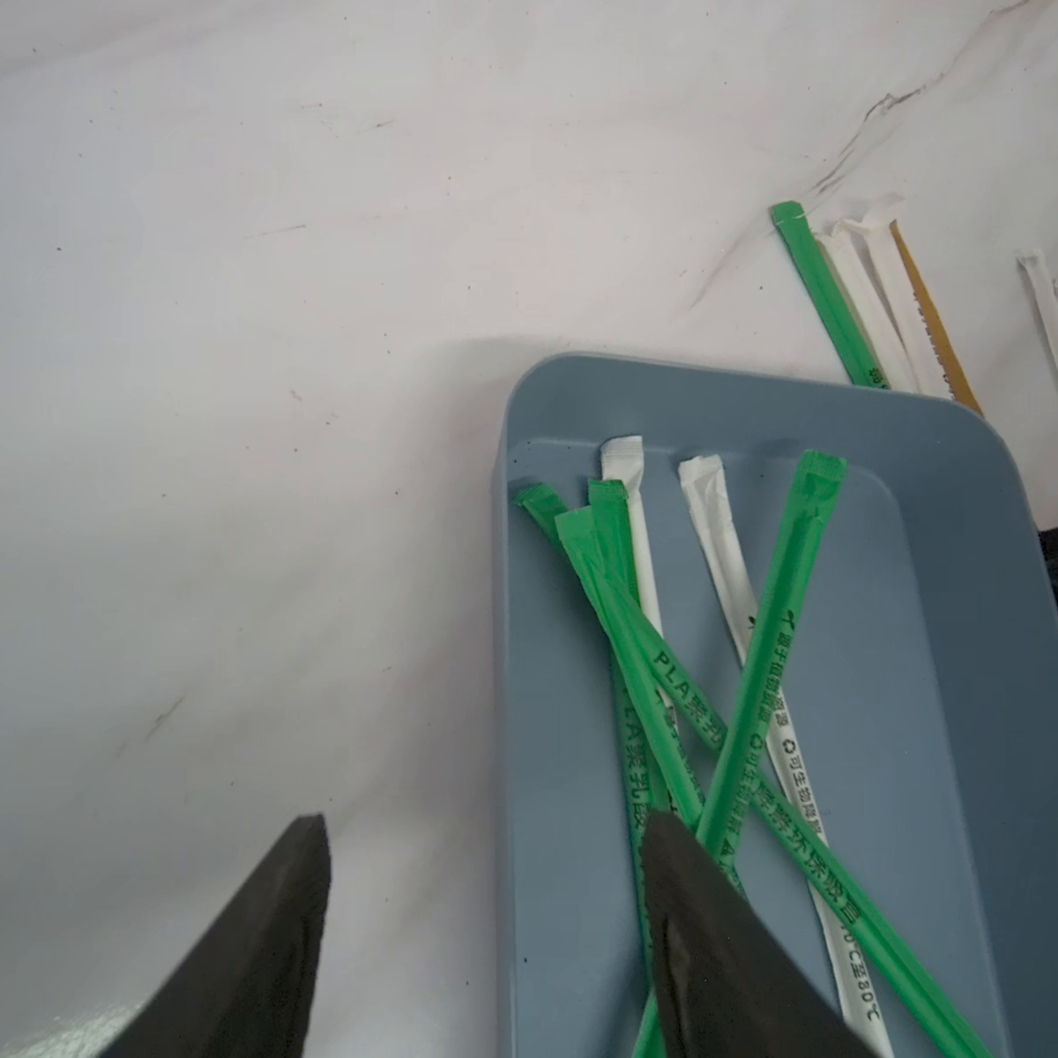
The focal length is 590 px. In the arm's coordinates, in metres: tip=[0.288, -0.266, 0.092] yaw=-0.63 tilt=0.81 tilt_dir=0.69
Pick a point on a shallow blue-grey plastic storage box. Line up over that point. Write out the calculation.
Shallow blue-grey plastic storage box: pixel (929, 681)
Spot straight below the gripper: (422, 797)
Error right in the image ≈ 0.186 m
Error up in the image ≈ 0.030 m
Image right, in the arm's axes = (cos(yaw), sin(yaw)) = (cos(-0.63), sin(-0.63)) = (0.808, -0.589)
Image up, in the arm's axes = (-sin(yaw), cos(yaw)) = (0.589, 0.808)
Move = error right × image right + error up × image up = 0.186 × (0.808, -0.589) + 0.030 × (0.589, 0.808) = (0.168, -0.085) m
Target = tip + move = (0.288, -0.266) + (0.168, -0.085) = (0.456, -0.351) m
Distance to move = √(0.168² + (-0.085)²) = 0.188 m
Lined up already (within 0.02 m)? 0.188 ≥ 0.02, so no
